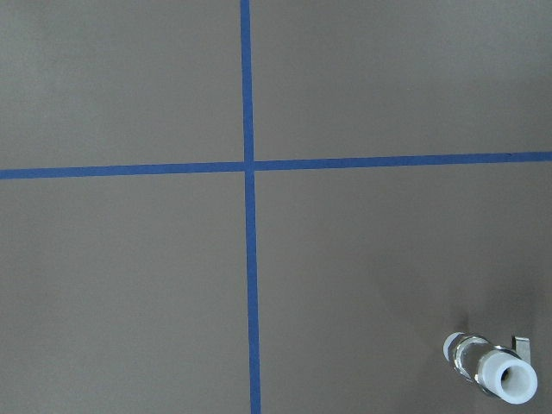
<question>I need the actual distance from point x=195, y=201 to point x=103, y=68, not the on-screen one.
A. 3.9 in B. 6.8 in</question>
<answer>B</answer>
<question>Quick check: how far is point x=474, y=392 from point x=509, y=67?
A. 13.2 in B. 6.4 in</question>
<answer>A</answer>
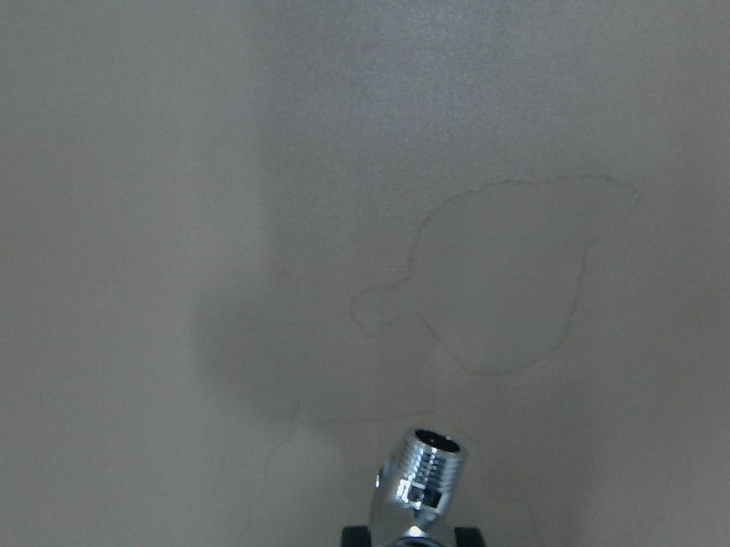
<question>I need the actual distance from point x=389, y=486 to point x=470, y=89, not the on-screen one.
A. 5.4 in B. 3.8 in C. 2.7 in</question>
<answer>A</answer>
<question>Quick check: how far is point x=185, y=378 from point x=86, y=359?
A. 0.7 in B. 3.2 in C. 1.5 in D. 6.8 in</question>
<answer>C</answer>
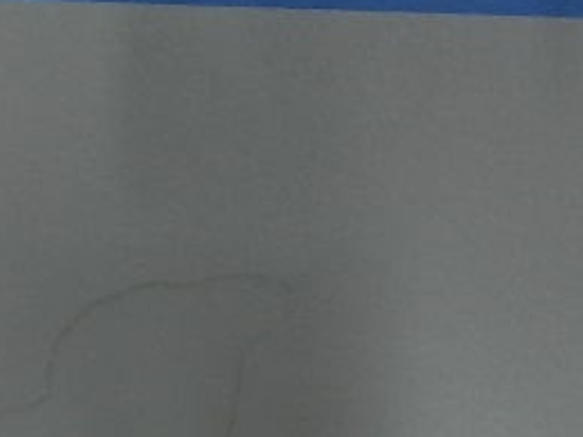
<question>I need the actual distance from point x=196, y=269 to point x=307, y=413, not the on-screen one.
A. 1.1 in B. 2.3 in</question>
<answer>B</answer>
<question>Quick check: how far is point x=160, y=79 from point x=178, y=136?
A. 1.5 in B. 0.7 in</question>
<answer>B</answer>
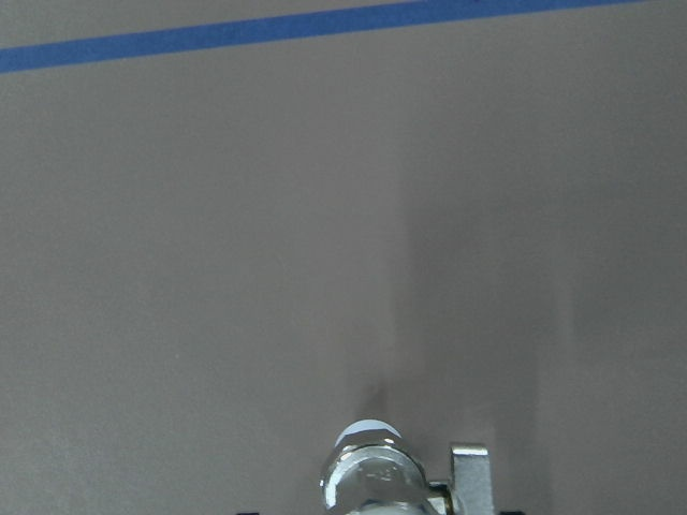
<question>I need the actual distance from point x=468, y=212 to point x=623, y=41, not the on-screen one.
A. 4.0 in B. 1.9 in</question>
<answer>A</answer>
<question>Quick check: how far is point x=451, y=371 from point x=259, y=288?
A. 3.7 in B. 13.5 in C. 2.0 in D. 7.1 in</question>
<answer>A</answer>
